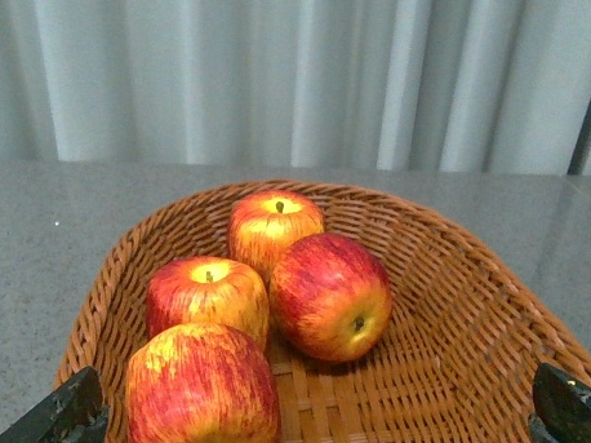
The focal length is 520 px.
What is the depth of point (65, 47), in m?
0.591
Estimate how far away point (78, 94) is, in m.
0.622
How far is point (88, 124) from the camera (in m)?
0.643
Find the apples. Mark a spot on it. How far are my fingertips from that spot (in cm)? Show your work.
Where the fingertips would meet: at (306, 373), depth ~ 10.2 cm
Apples: at (200, 406), depth ~ 19.7 cm
Forward = object depth - fingertip depth = 19.7 - 10.2 = 9.5 cm
Right of the fingertips ~ -3.2 cm
Down from the fingertips ~ 3.3 cm
Total distance = sqrt(forward**2 + right**2 + down**2) = sqrt(9.5**2 + (-3.2)**2 + 3.3**2) = 10.6 cm
